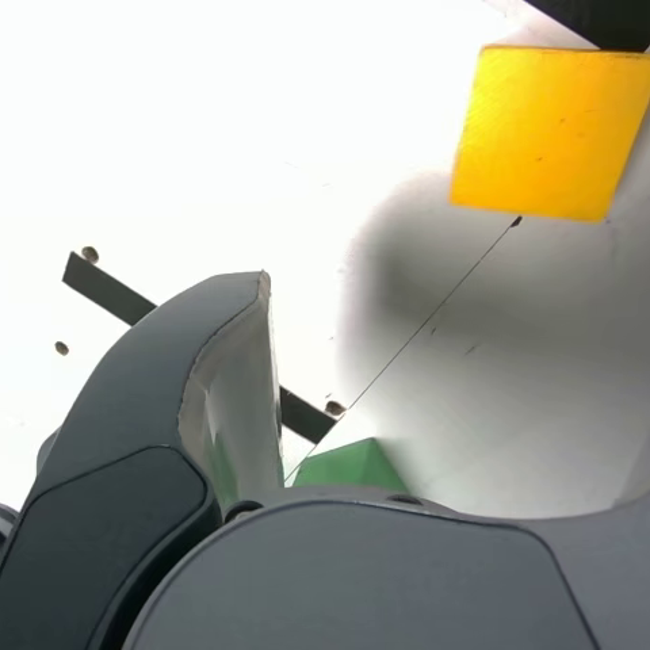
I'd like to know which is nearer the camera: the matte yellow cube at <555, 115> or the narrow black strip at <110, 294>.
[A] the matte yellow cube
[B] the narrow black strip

[A]

